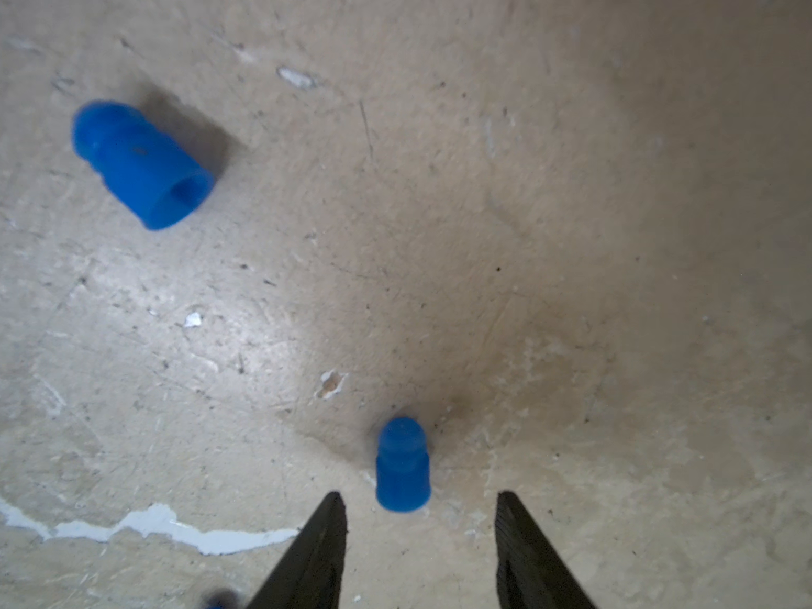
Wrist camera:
Prompt: Give your best guess for how wide the blue stopper at pixel (403, 464) is. (in cm)
Response: 1.5

Prompt: Estimate how far from the lens the blue stopper at pixel (403, 464) is. (in cm)
Response: 9.7

